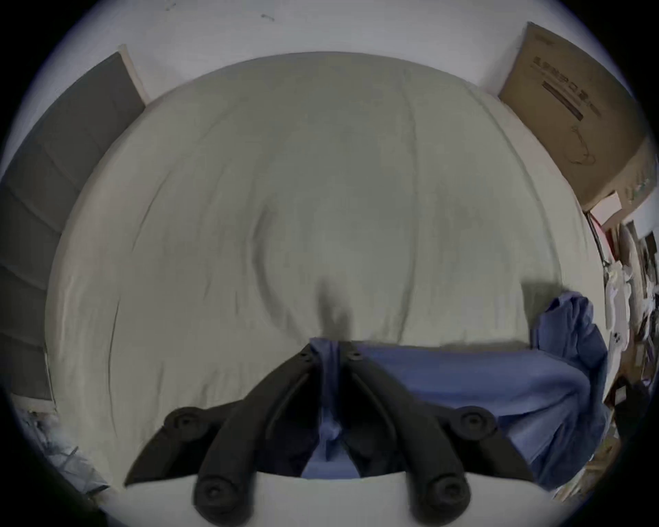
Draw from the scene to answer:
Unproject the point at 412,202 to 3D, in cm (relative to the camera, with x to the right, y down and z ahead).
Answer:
(7.0, -5.2, 15.1)

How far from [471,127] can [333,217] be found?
312mm

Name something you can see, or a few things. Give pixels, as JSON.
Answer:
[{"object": "grey panel", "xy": [71, 143]}]

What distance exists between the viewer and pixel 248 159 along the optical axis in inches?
6.75

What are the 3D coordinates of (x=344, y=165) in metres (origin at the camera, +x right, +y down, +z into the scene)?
(0.013, -0.091, 0.165)

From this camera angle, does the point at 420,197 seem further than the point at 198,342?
Yes

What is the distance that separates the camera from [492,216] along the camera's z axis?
0.150 metres

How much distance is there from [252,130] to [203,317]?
0.217 meters

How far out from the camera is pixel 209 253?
136 mm

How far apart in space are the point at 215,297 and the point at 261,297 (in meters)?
0.036

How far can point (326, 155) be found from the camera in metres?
0.170

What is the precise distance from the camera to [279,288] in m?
0.127

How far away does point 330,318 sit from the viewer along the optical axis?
0.121m

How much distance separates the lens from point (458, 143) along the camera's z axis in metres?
0.190

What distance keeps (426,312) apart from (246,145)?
9.42 inches

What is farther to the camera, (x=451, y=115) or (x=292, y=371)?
(x=451, y=115)

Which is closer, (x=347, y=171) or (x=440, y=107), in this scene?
(x=347, y=171)

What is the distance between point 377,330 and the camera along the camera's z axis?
0.387 feet
